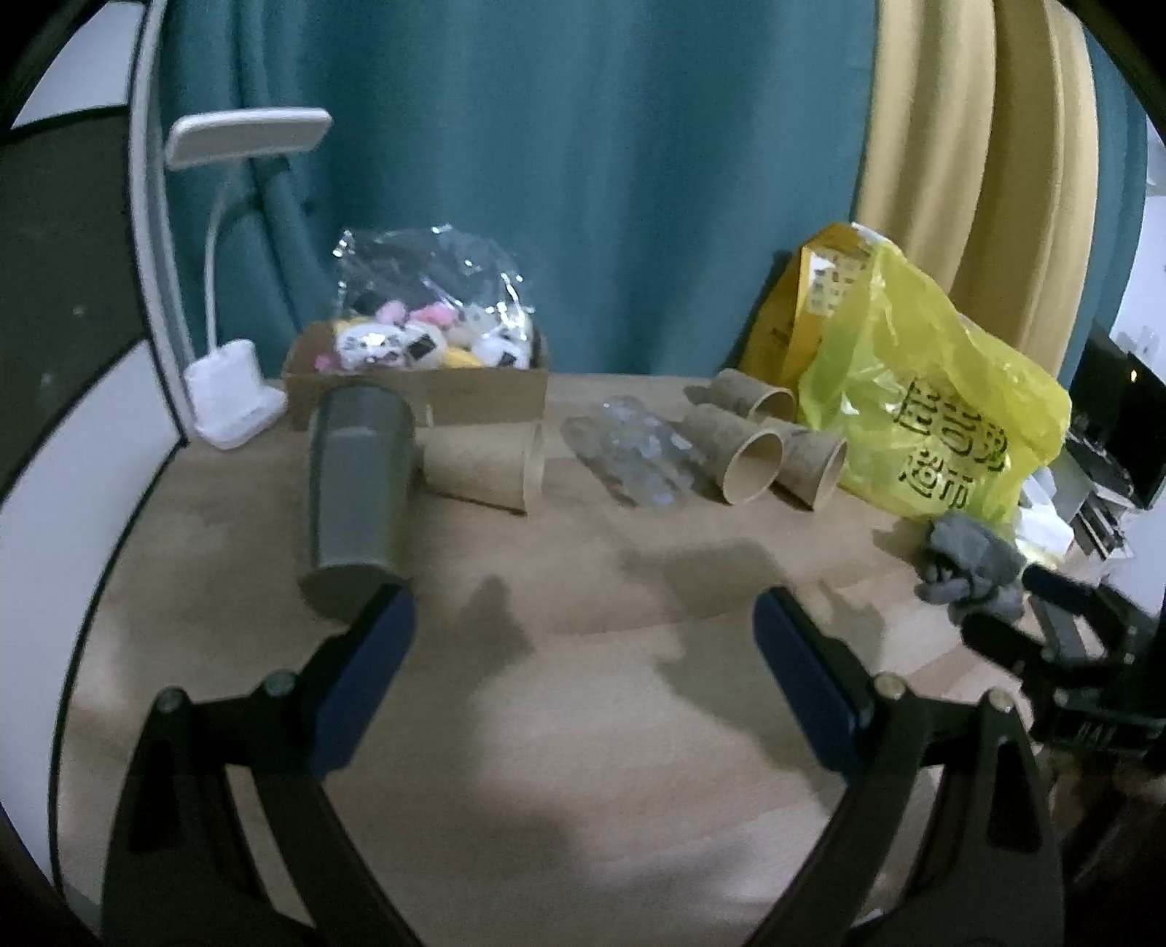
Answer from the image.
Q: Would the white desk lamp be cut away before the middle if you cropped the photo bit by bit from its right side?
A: no
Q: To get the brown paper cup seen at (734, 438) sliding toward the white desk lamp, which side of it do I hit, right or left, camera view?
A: right
